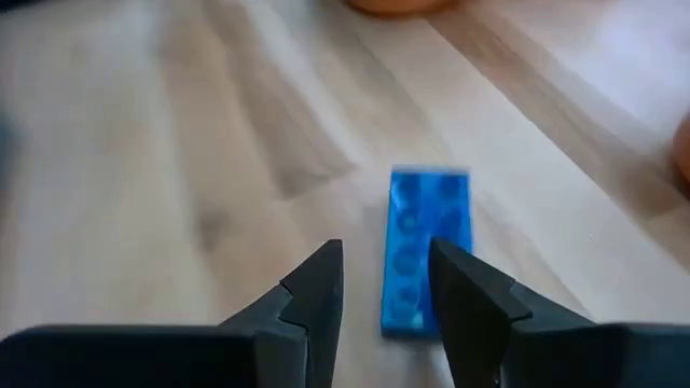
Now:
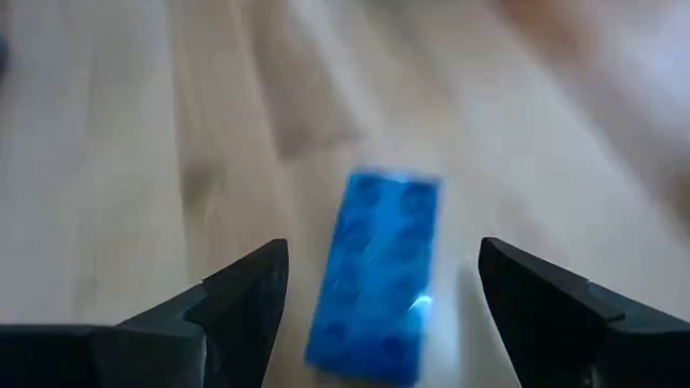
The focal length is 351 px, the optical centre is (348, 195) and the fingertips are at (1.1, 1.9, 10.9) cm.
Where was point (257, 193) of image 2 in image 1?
[263, 233]
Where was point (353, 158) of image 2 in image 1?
[348, 188]
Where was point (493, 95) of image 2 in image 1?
[458, 115]
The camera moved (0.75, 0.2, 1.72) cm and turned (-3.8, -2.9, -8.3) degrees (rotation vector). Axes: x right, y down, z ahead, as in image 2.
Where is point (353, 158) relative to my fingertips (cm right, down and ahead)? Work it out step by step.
Same point in image 1: (348, 188)
Lens distortion: small
With the camera's turn undone = (348, 188) rotated by (3.8, 2.9, 8.3) degrees = (368, 166)
Shift in x = 368 − 353 = 15 px
Pixels from centre = 368 − 348 = 20 px
Depth = (focal length × move right − pixels from centre × move ahead) / shift = (351 × 0.75 − 20 × 1.72) / 15 = (263.25 − 34.4) / 15 = 228.85 / 15 = 15.3 cm
Right of the camera = (x − centre x) × depth / focal length = (353 − 348) × 15.3 / 351 = 0.2 cm
Down from the camera = (y − centre y) × depth / focal length = (158 − 195) × 15.3 / 351 = -1.6 cm
Offset = (right, down, depth) − fingertips = (0.2, -1.6, 15.3) − (1.1, 1.9, 10.9) = (-0.9, -3.5, 4.4) cm
Between the fingers? no
